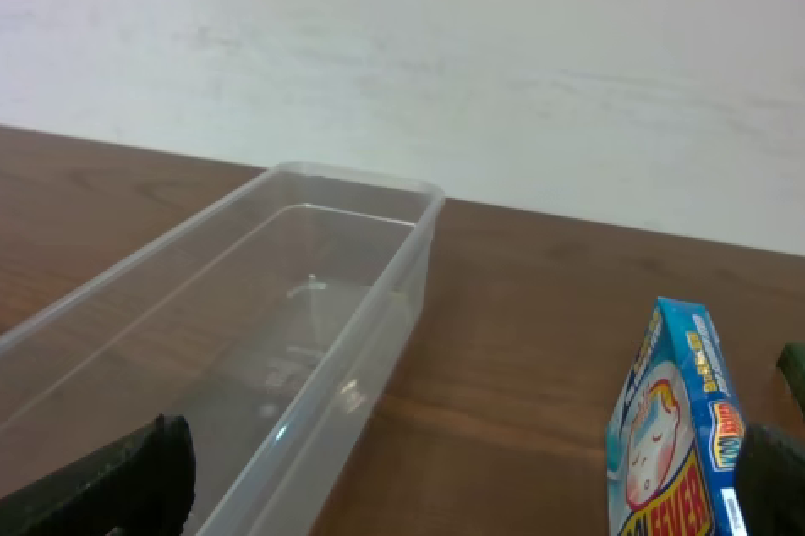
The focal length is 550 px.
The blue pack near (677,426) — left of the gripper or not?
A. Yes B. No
B
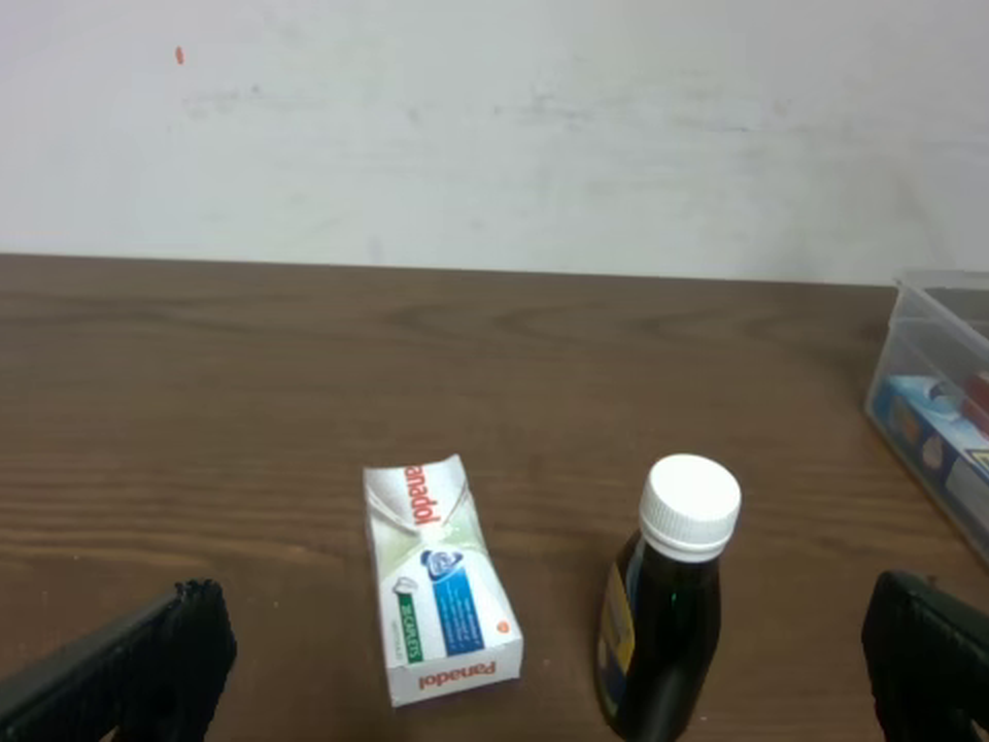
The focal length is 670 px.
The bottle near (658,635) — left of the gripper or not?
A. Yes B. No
B
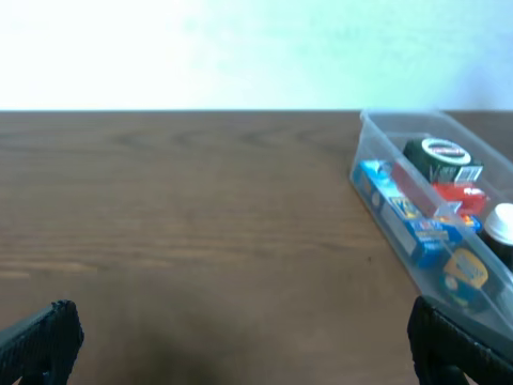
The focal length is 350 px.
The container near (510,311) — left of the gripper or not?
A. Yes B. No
B
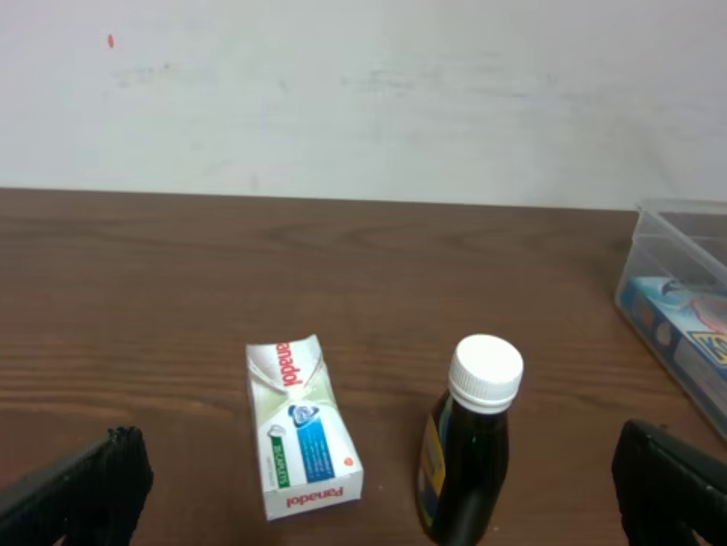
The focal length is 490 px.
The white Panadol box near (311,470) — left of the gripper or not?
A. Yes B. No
A
